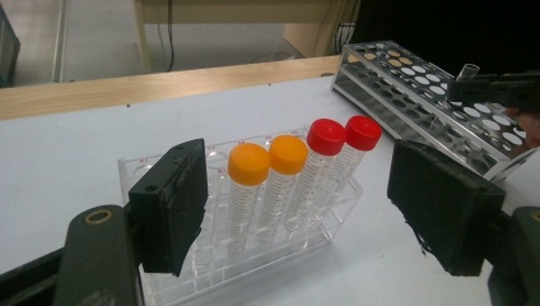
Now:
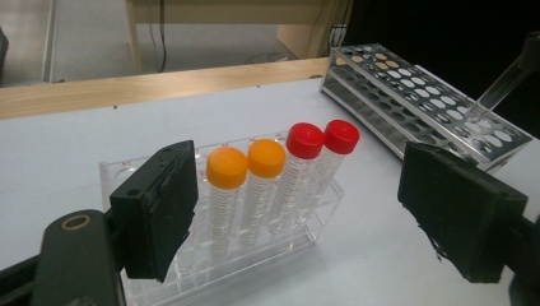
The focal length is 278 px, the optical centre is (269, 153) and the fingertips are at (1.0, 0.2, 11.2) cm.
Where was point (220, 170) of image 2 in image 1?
[243, 166]
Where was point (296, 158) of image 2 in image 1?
[316, 155]
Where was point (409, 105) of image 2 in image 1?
[424, 102]
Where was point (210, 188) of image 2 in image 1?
[231, 184]
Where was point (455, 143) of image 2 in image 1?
[471, 141]
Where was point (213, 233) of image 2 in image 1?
[232, 231]
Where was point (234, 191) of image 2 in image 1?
[256, 188]
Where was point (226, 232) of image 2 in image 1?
[244, 230]
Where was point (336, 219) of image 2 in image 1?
[354, 218]
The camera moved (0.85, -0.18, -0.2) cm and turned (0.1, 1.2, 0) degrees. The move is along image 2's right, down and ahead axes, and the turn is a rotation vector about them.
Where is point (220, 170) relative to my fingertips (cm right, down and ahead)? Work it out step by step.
Match in image 1: (243, 166)
Lens distortion: small
With the camera's turn undone = (243, 166) rotated by (-0.1, -1.2, 0) degrees = (237, 167)
Shift in x = 237 − 220 = 17 px
Pixels from centre = 237 − 269 = -32 px
Depth = (focal length × move right − pixels from centre × move ahead) / shift = (278 × 0.85 − (-32) × (-0.2)) / 17 = (236.3 − 6.4) / 17 = 229.9 / 17 = 13.5 cm
Right of the camera = (x − centre x) × depth / focal length = (220 − 269) × 13.5 / 278 = -2.4 cm
Down from the camera = (y − centre y) × depth / focal length = (170 − 153) × 13.5 / 278 = 0.8 cm
From the fingertips = (right, down, depth) − fingertips = (-2.4, 0.8, 13.5) − (1.0, 0.2, 11.2) = (-3.4, 0.6, 2.3) cm
Would closing now pinch that exact spot? no
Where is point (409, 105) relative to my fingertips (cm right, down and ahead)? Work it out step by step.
Match in image 1: (424, 102)
Lens distortion: small
With the camera's turn undone = (424, 102) rotated by (-0.1, -1.2, 0) degrees = (416, 103)
Shift in x = 416 − 409 = 7 px, too small to triangulate
Depth ≈ 32.1 cm
Right of the camera = (x − centre x) × depth / focal length = (409 − 269) × 32.1 / 278 = 16.2 cm
Down from the camera = (y − centre y) × depth / focal length = (105 − 153) × 32.1 / 278 = -5.5 cm
From the fingertips = (right, down, depth) − fingertips = (16.2, -5.5, 32.1) − (1.0, 0.2, 11.2) = (15.2, -5.7, 20.9) cm
Would closing now pinch that exact spot? no
